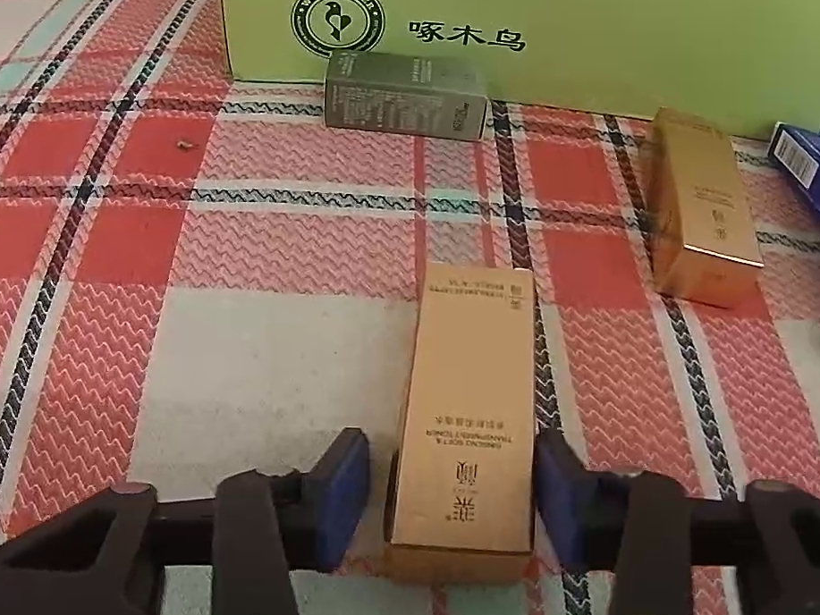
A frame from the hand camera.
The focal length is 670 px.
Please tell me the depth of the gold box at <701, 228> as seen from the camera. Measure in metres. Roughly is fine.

~0.20 metres.

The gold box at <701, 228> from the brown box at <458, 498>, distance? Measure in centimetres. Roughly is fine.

~13 centimetres.

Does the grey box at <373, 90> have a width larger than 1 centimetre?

Yep.

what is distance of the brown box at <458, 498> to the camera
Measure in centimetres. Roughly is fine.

~13 centimetres.

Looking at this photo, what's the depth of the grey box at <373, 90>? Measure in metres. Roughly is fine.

~0.23 metres.

